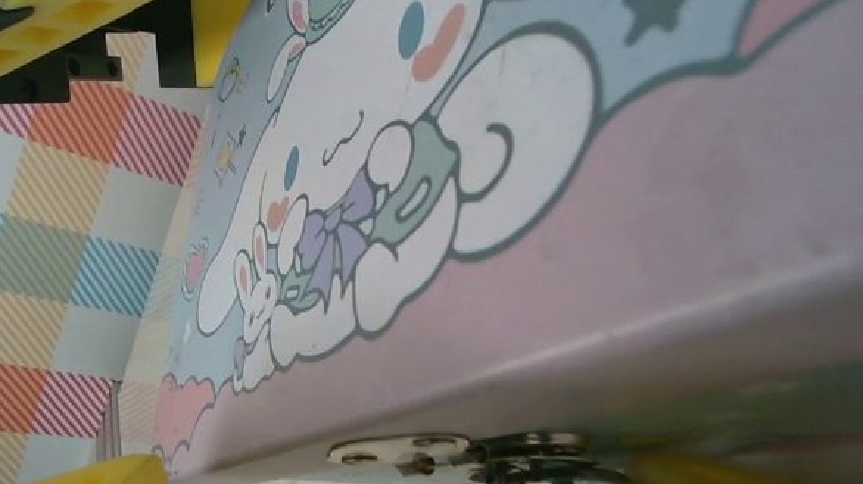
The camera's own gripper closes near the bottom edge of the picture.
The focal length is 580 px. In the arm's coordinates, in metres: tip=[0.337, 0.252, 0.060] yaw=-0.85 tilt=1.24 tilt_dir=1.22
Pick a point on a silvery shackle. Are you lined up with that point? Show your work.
Silvery shackle: at (539, 475)
Going straight down, the gripper lands at: (394, 481)
Offset right in the image ≈ 0.025 m
Offset up in the image ≈ -0.002 m
Image right, in the arm's axes = (cos(yaw), sin(yaw)) = (cos(-0.85), sin(-0.85)) = (0.660, -0.751)
Image up, in the arm's axes = (-sin(yaw), cos(yaw)) = (0.751, 0.660)
Move = offset right * image right + offset up * image up = 0.025 * (0.660, -0.751) + (-0.002) * (0.751, 0.660) = (0.015, -0.020) m
Goal = tip + move = (0.337, 0.252) + (0.015, -0.020) = (0.352, 0.232) m
Length of the move = sqrt(0.015^2 + (-0.020)^2) = 0.025 m
Lined up (within 0.02 m)? 0.025 >= 0.02, so no
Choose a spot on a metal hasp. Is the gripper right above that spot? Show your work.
Metal hasp: at (399, 453)
Going straight down, the gripper lands at: (394, 481)
Offset right in the image ≈ 0.021 m
Offset up in the image ≈ -0.001 m
Image right, in the arm's axes = (cos(yaw), sin(yaw)) = (cos(-0.85), sin(-0.85)) = (0.660, -0.751)
Image up, in the arm's axes = (-sin(yaw), cos(yaw)) = (0.751, 0.660)
Move = offset right * image right + offset up * image up = 0.021 * (0.660, -0.751) + (-0.001) * (0.751, 0.660) = (0.013, -0.016) m
Goal = tip + move = (0.337, 0.252) + (0.013, -0.016) = (0.350, 0.236) m
Length of the move = sqrt(0.013^2 + (-0.016)^2) = 0.021 m
Lined up (within 0.02 m)? 0.021 >= 0.02, so no
